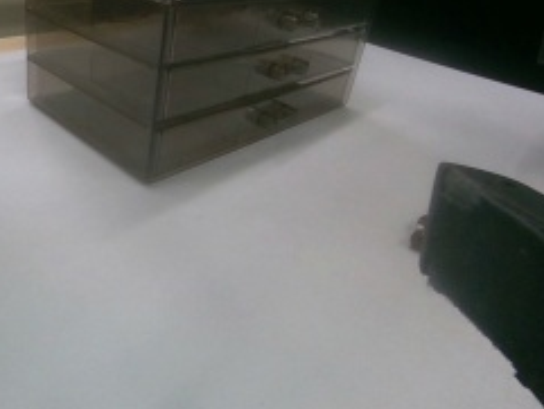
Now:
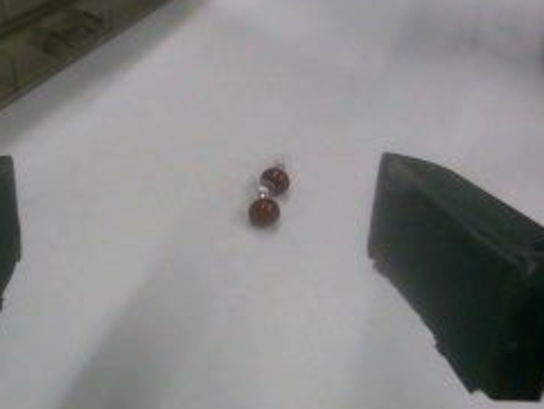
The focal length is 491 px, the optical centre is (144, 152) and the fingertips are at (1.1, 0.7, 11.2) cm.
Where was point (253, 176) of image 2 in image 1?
[412, 220]
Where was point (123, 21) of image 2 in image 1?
[303, 116]
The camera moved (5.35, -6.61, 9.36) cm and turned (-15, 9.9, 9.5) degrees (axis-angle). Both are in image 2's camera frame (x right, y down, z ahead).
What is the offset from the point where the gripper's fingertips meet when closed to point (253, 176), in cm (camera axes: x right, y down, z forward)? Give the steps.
Same point in image 1: (412, 220)
Lens distortion: small
Corrected for the turn = (412, 220) rotated by (15, -9.9, -9.5) degrees = (309, 55)
Disparity in y = 55 - 176 = -121 px
Pixels from centre = 55 - 152 = -97 px
Depth = (focal length · move down - pixels from centre · move ahead) / disparity = (491 · (-6.61) - (-97) · 9.36) / (-121) = (-3245.51 - (-907.92)) / (-121) = -2337.59 / (-121) = 19.3 cm
Right of the camera = (x - centre x) · depth / focal length = (253 - 144) · 19.3 / 491 = 4.3 cm
Down from the camera = (y - centre y) · depth / focal length = (176 - 152) · 19.3 / 491 = 0.9 cm
Offset = (right, down, depth) - fingertips = (4.3, 0.9, 19.3) - (1.1, 0.7, 11.2) = (3.2, 0.2, 8.1) cm
Between the fingers? no
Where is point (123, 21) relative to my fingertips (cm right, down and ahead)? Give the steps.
Same point in image 1: (303, 116)
Lens distortion: small
Corrected for the turn = (303, 116) rotated by (15, -9.9, -9.5) degrees = (201, -34)
Disparity in x = 201 - 123 = 78 px
Pixels from centre = 201 - 144 = 57 px
Depth = (focal length · move right - pixels from centre · move ahead) / disparity = (491 · 5.35 - 57 · 9.36) / 78 = (2626.85 - 533.52) / 78 = 2093.33 / 78 = 26.8 cm
Right of the camera = (x - centre x) · depth / focal length = (123 - 144) · 26.8 / 491 = -1.1 cm
Down from the camera = (y - centre y) · depth / focal length = (21 - 152) · 26.8 / 491 = -7.2 cm
Offset = (right, down, depth) - fingertips = (-1.1, -7.2, 26.8) - (1.1, 0.7, 11.2) = (-2.2, -7.9, 15.6) cm
Between the fingers? no
